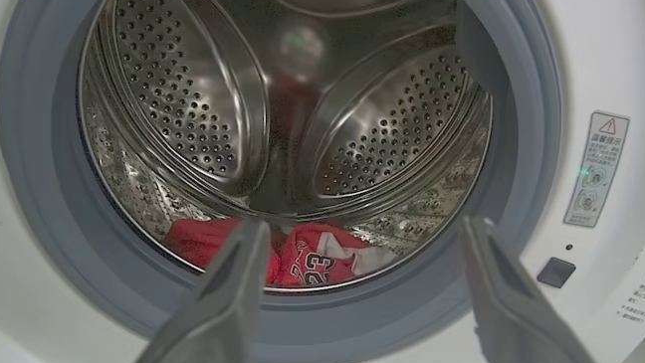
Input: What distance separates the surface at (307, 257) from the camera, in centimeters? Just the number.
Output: 51.8
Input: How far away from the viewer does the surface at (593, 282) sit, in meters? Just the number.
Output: 0.347
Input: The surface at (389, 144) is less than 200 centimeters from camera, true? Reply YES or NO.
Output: YES
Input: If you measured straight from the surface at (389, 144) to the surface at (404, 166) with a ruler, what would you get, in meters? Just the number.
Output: 0.043
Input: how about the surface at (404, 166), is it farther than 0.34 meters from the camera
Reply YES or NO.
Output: YES
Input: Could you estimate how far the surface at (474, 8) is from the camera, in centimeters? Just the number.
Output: 26.8
